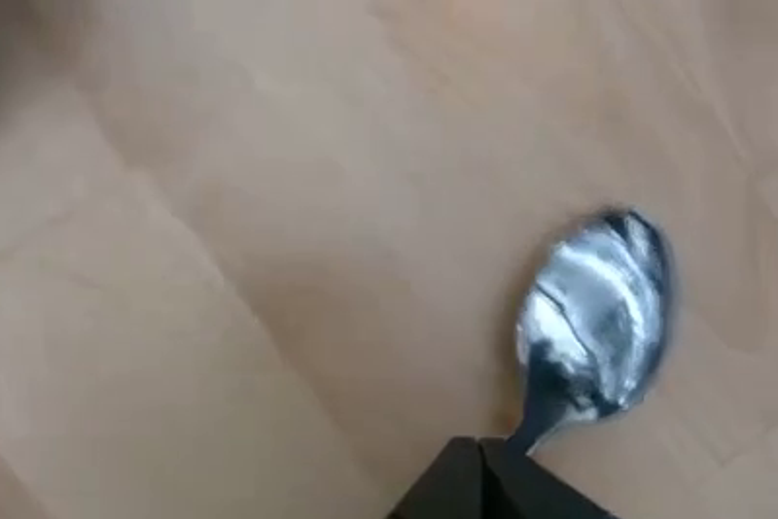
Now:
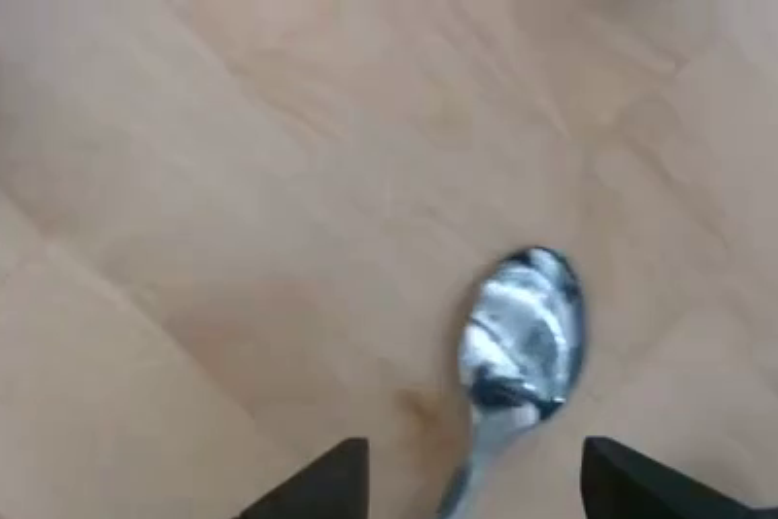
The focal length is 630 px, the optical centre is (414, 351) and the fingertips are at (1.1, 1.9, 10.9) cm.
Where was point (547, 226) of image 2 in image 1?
[694, 248]
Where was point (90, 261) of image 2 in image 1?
[173, 204]
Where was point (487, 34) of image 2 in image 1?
[672, 28]
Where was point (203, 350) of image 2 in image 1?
[278, 321]
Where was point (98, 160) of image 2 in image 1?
[204, 89]
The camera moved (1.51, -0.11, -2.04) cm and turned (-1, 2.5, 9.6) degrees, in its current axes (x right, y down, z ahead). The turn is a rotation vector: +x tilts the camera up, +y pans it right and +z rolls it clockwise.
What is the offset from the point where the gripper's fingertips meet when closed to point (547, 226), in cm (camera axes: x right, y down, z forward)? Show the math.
Match in image 1: (694, 248)
Lens distortion: small
With the camera's turn undone = (694, 248) rotated by (1, -2.5, -9.6) degrees = (641, 196)
Parallax in x = 641 - 547 = 94 px
Pixels from centre = 641 - 414 = 227 px
Depth = (focal length * move right - pixels from centre * move ahead) / parallax = (630 * 1.51 - 227 * (-2.04)) / 94 = (951.3 - (-463.08)) / 94 = 1414.38 / 94 = 15.0 cm
Right of the camera = (x - centre x) * depth / focal length = (547 - 414) * 15.0 / 630 = 3.2 cm
Down from the camera = (y - centre y) * depth / focal length = (226 - 351) * 15.0 / 630 = -3.0 cm
From the fingertips = (right, down, depth) - fingertips = (3.2, -3.0, 15.0) - (1.1, 1.9, 10.9) = (2.1, -4.9, 4.1) cm
Between the fingers? no
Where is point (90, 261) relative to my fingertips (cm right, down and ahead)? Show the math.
Match in image 1: (173, 204)
Lens distortion: small
With the camera's turn undone = (173, 204) rotated by (1, -2.5, -9.6) degrees = (117, 235)
Parallax in x = 117 - 90 = 27 px
Pixels from centre = 117 - 414 = -297 px
Depth = (focal length * move right - pixels from centre * move ahead) / parallax = (630 * 1.51 - (-297) * (-2.04)) / 27 = (951.3 - 605.88) / 27 = 345.42 / 27 = 12.8 cm
Right of the camera = (x - centre x) * depth / focal length = (90 - 414) * 12.8 / 630 = -6.6 cm
Down from the camera = (y - centre y) * depth / focal length = (261 - 351) * 12.8 / 630 = -1.8 cm
From the fingertips = (right, down, depth) - fingertips = (-6.6, -1.8, 12.8) - (1.1, 1.9, 10.9) = (-7.7, -3.7, 1.9) cm
Between the fingers? no
